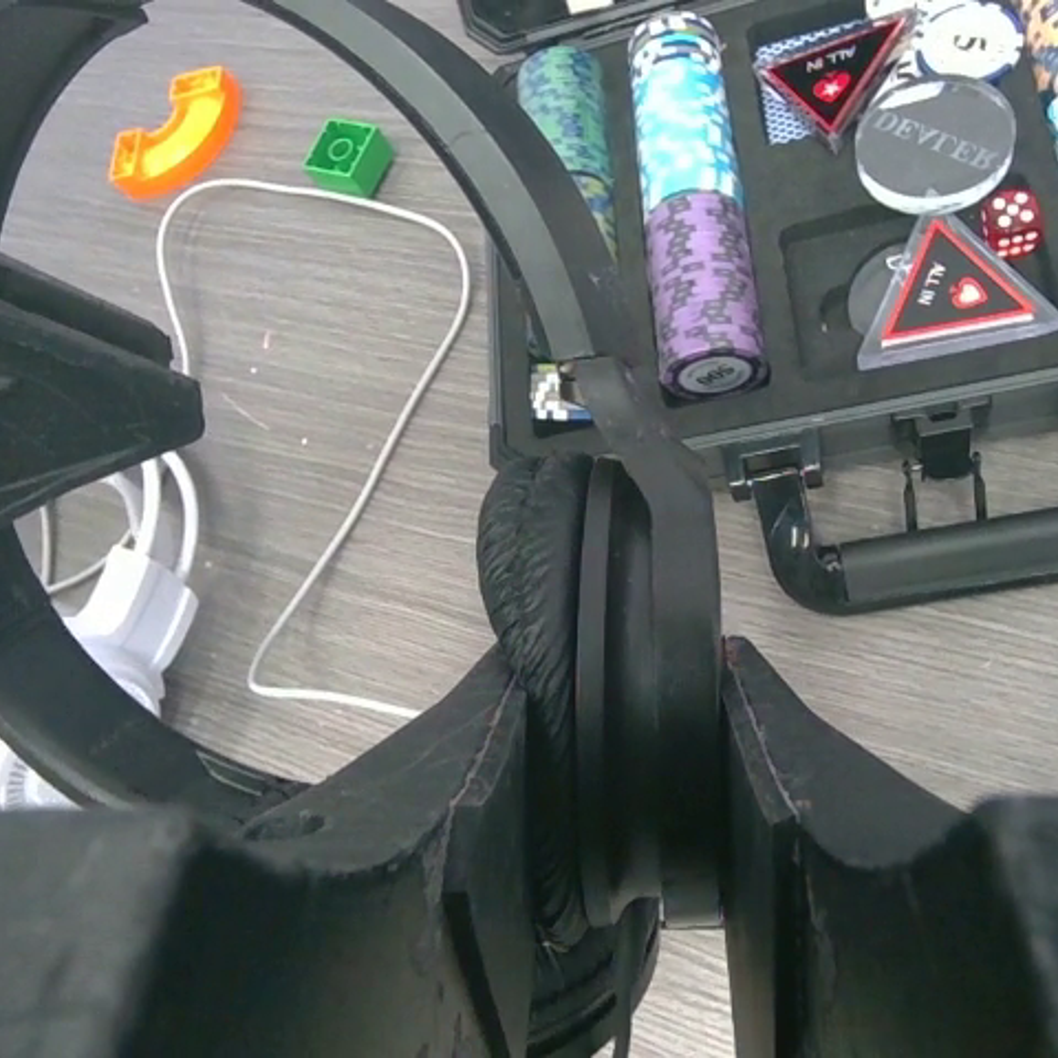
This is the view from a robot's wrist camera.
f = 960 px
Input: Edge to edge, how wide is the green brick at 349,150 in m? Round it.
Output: about 0.04 meters
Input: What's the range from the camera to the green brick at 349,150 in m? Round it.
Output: about 0.48 meters
